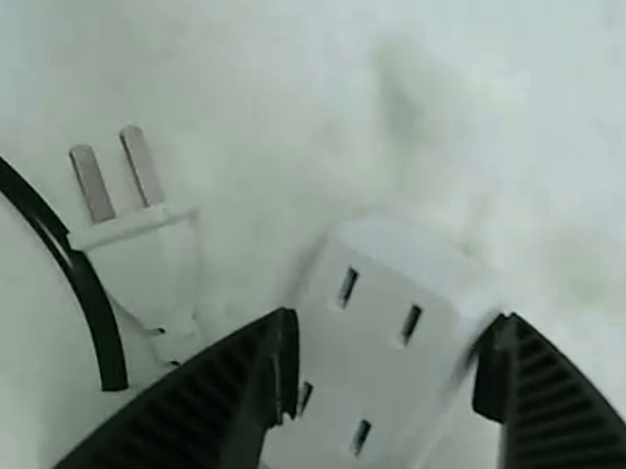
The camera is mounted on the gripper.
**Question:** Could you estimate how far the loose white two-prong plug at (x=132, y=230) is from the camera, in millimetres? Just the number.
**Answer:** 154

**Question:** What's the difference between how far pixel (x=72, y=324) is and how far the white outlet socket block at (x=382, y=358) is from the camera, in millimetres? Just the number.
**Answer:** 37

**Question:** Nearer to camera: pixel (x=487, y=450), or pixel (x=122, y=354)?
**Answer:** pixel (x=487, y=450)

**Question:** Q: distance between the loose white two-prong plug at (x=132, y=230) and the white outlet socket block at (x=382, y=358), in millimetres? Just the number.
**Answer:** 60

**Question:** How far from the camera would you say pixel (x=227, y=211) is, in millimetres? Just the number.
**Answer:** 151

